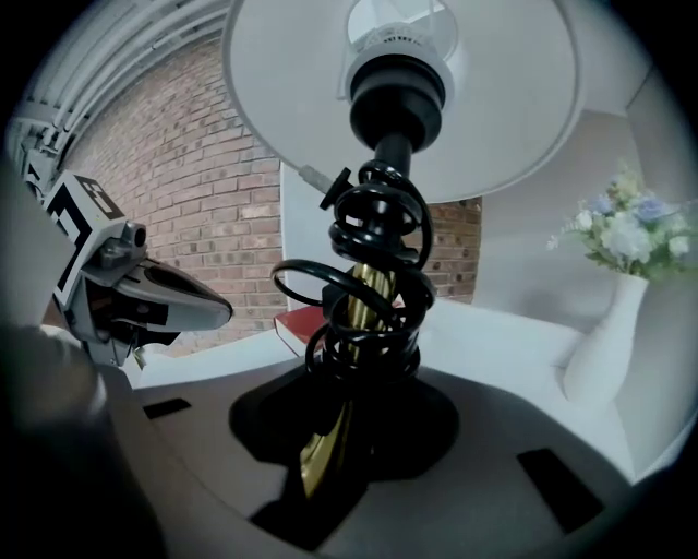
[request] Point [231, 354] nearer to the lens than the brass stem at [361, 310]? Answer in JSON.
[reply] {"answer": false}
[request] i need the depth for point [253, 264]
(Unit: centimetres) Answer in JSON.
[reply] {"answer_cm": 59.1}
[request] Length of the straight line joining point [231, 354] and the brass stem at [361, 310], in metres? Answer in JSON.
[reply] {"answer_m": 0.342}
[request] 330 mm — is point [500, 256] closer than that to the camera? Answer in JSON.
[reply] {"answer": false}
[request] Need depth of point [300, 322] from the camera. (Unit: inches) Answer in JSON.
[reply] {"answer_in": 12.5}
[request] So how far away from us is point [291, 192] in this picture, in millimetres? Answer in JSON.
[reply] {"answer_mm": 340}
